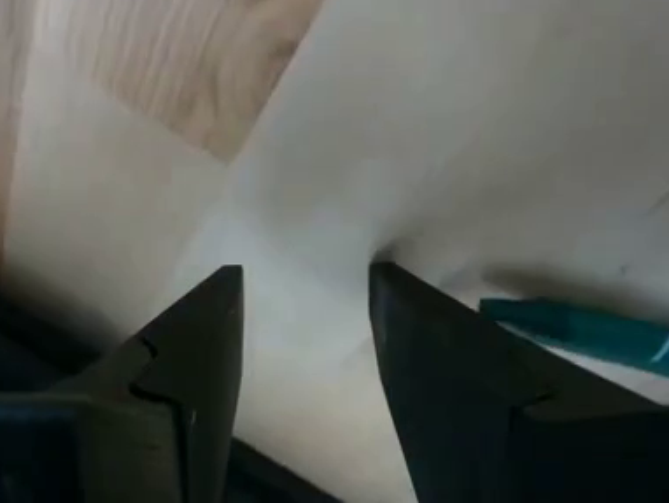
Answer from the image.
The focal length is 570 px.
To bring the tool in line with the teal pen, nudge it right.
